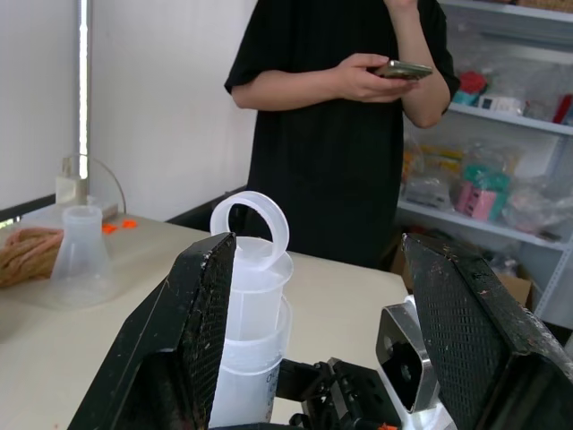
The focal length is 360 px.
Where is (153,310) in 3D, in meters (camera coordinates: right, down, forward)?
(-0.025, 0.017, 0.066)

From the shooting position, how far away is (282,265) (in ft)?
0.475

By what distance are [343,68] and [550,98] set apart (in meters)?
1.333

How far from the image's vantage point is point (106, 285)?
51.1cm

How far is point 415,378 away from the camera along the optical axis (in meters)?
0.172

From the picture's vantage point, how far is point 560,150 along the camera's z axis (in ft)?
5.195

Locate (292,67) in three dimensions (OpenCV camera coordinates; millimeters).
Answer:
(9, -335, 779)

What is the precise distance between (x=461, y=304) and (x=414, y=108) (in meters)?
0.828

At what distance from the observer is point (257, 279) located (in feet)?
0.451

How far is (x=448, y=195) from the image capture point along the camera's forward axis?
1.584 meters

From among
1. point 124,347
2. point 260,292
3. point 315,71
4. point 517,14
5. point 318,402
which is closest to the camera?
point 124,347

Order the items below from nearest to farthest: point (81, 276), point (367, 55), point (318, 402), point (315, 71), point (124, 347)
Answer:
point (124, 347) < point (318, 402) < point (81, 276) < point (367, 55) < point (315, 71)

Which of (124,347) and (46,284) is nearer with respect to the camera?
(124,347)

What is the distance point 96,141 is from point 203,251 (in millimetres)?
1109

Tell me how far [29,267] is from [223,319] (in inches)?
20.88

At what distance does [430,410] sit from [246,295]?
0.120 m

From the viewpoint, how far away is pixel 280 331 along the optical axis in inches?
5.98

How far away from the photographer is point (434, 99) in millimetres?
795

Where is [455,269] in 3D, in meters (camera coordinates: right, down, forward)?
(0.036, 0.011, 0.075)

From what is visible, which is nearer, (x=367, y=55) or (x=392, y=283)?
(x=367, y=55)

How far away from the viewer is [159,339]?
0.061 meters

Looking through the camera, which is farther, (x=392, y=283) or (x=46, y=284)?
(x=392, y=283)

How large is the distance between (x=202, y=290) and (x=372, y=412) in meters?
0.155
